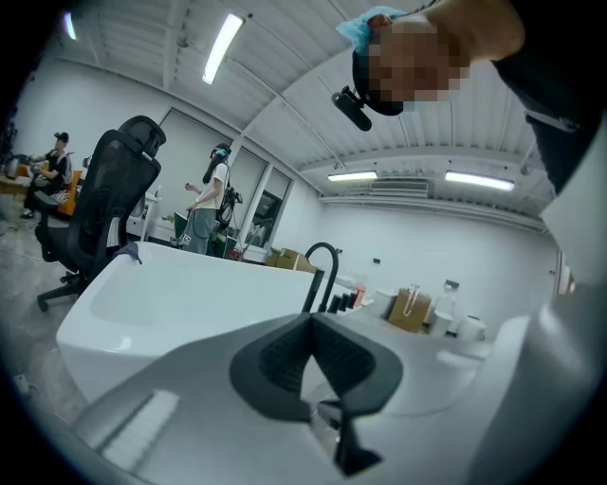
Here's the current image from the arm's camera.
what depth is the point at (358, 247) at
(in feet)
=> 11.8 ft
The point at (337, 116) and the point at (299, 143): how much farther off is the second one? (in feet)
=> 3.0 ft
Say which is more distant from the camera: the bathtub located at (190, 293) or the point at (315, 145).
=> The point at (315, 145)
